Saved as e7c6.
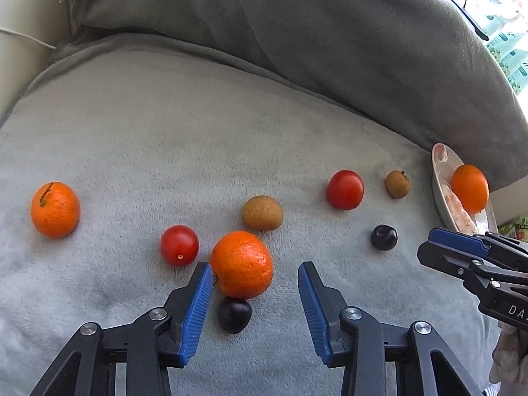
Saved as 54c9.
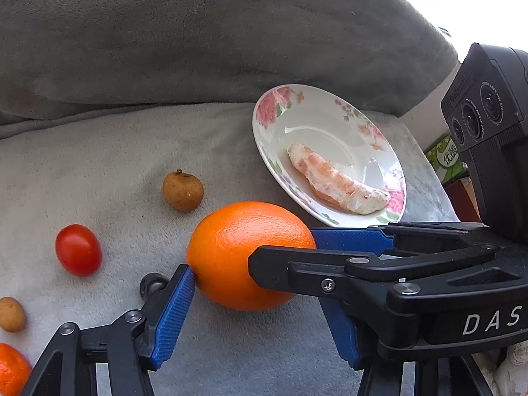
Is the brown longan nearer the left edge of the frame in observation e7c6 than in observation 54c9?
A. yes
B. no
B
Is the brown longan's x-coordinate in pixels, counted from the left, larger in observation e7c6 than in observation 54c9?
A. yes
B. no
A
